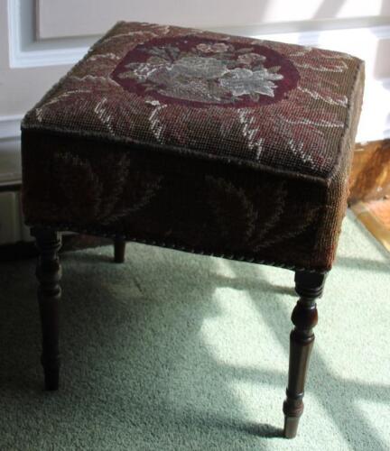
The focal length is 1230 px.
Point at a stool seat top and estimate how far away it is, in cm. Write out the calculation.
Pixel: (211, 97)
Edge pixels: (54, 87), (357, 108)
Size in pixels = √((357 − 54)² + (108 − 87)²) = 304 px
Physical size ≈ 38.0 cm
Distance from the camera = focal length × physical size / size in pixels = 1230 × 38.0 / 304 = 153.8 cm
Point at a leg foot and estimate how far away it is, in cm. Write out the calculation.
Pixel: (301, 345)
Edge pixels: (289, 437), (311, 273)
Size in pixels = √((311 − 289)² + (437 − 273)²) = 165 px
Physical size ≈ 21.0 cm
Distance from the camera = focal length × physical size / size in pixels = 1230 × 21.0 / 165 = 156.5 cm
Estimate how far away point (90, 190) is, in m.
1.49
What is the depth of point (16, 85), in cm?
187.0
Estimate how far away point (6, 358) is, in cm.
175.1
